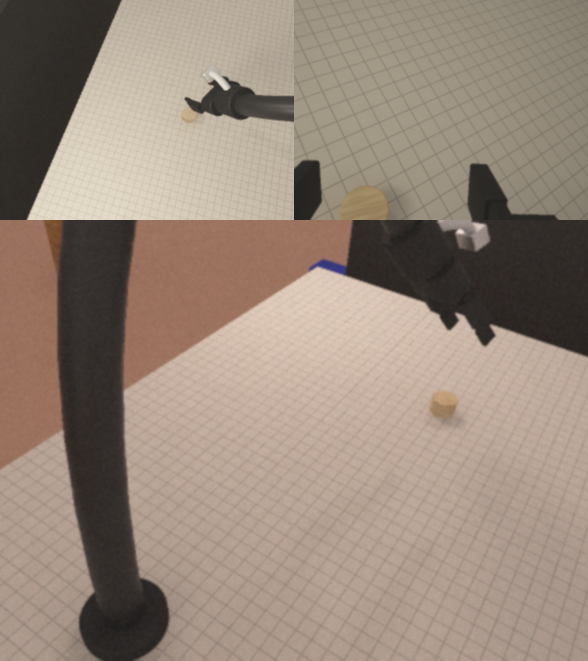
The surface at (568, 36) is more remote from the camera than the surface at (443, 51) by 9.1cm.
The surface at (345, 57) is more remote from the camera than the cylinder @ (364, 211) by 8.8cm.
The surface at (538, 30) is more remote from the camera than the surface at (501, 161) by 12.0cm.
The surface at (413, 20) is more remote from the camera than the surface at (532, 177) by 5.0cm.
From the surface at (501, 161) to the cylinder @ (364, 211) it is 16.4cm.
